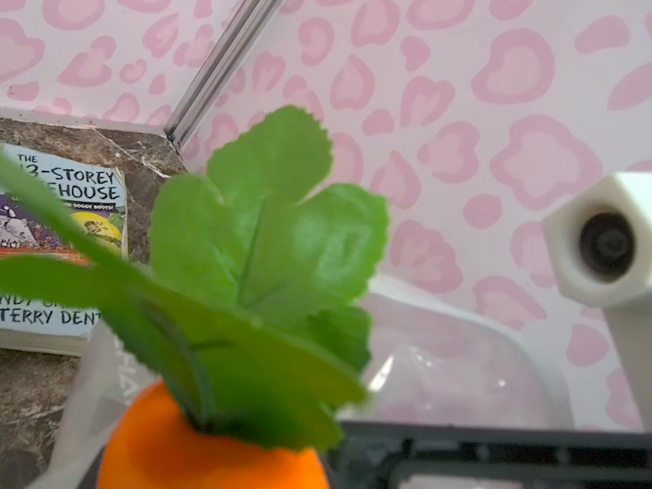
### With the spot at (107, 179) as zero, what's the depth of the spot at (205, 1) in millimetres?
119 mm.

### From the camera's viewpoint, is the spot at (585, 47) closer in than the spot at (518, 474)?
Nope.

### Estimate depth: the spot at (623, 107). Answer in millimetres.
489 mm.

### Less than 300 mm between the lens and the spot at (606, 109)?
Nope.

